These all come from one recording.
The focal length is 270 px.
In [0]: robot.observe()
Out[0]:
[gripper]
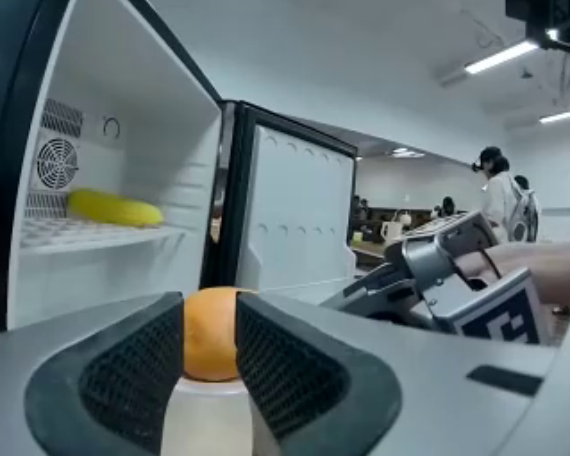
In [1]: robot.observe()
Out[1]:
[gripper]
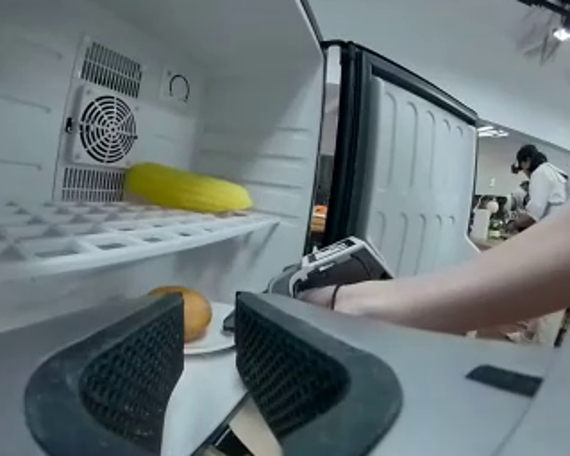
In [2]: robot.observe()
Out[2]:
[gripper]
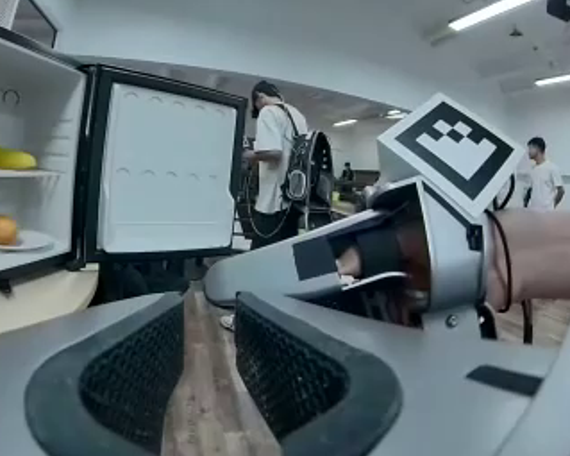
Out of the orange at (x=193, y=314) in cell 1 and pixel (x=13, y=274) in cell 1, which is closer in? Pixel (x=13, y=274) in cell 1.
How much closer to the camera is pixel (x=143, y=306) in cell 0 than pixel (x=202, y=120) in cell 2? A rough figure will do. 52 centimeters.
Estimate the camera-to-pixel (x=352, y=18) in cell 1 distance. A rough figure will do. About 251 centimeters.
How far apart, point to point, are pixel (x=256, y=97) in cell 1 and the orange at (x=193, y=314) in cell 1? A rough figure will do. About 30 centimeters.
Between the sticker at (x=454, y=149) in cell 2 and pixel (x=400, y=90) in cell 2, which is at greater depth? Pixel (x=400, y=90) in cell 2.
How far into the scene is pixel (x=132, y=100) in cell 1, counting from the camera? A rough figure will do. About 27 centimeters.
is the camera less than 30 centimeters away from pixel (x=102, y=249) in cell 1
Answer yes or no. Yes.
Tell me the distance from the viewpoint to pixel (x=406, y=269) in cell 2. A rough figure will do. About 14 centimeters.
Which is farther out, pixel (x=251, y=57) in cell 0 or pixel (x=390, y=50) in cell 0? Pixel (x=390, y=50) in cell 0.
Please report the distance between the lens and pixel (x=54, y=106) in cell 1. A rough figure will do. About 18 centimeters.
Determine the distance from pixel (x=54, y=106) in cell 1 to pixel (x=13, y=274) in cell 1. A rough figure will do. About 21 centimeters.
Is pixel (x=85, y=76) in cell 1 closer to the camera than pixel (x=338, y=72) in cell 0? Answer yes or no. Yes.
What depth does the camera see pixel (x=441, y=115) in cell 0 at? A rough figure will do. About 440 centimeters.
